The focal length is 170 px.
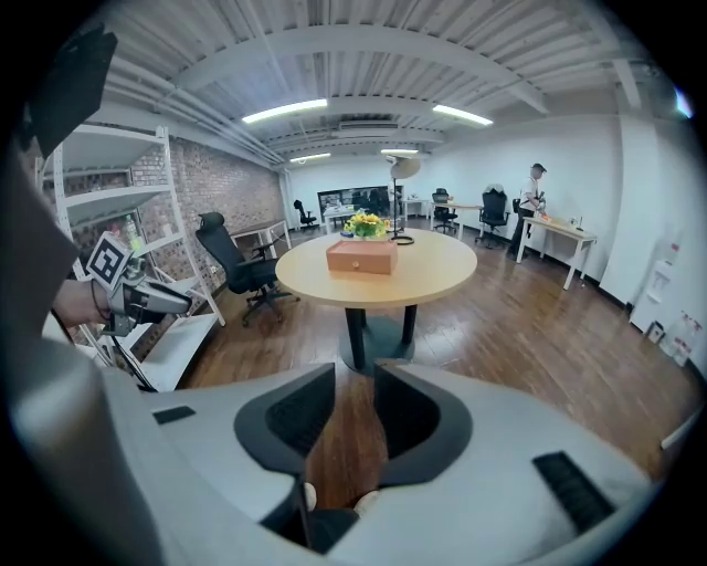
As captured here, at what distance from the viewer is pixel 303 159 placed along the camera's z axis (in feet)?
14.857

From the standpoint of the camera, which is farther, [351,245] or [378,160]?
[378,160]

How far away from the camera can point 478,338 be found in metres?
1.057

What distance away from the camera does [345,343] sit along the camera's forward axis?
1.207 m

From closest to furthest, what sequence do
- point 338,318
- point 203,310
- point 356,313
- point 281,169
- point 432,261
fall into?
point 432,261 → point 356,313 → point 338,318 → point 203,310 → point 281,169

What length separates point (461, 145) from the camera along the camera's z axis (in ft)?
10.558

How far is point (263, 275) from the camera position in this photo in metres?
1.434

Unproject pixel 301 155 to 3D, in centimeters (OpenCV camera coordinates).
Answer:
(-172.7, -407.9, 449.7)

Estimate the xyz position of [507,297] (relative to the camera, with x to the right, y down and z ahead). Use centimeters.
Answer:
(160.5, 17.1, 138.4)

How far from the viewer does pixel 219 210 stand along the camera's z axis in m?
2.243

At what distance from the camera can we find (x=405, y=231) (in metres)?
1.078

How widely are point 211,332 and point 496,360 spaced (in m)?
2.550

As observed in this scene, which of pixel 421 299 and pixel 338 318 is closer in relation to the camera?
pixel 421 299

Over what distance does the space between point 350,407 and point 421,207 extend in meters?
6.665

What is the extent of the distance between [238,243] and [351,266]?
317.8cm

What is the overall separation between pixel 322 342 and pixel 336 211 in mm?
2451

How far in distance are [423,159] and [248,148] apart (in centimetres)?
544.9

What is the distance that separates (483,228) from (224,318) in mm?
4909

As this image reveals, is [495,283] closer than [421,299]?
No

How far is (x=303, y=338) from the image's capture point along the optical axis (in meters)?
1.301

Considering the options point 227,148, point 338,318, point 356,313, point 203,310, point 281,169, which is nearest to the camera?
point 356,313

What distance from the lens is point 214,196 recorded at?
2.094m

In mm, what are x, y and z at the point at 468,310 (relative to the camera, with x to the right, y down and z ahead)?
(1051, 262, 1350)
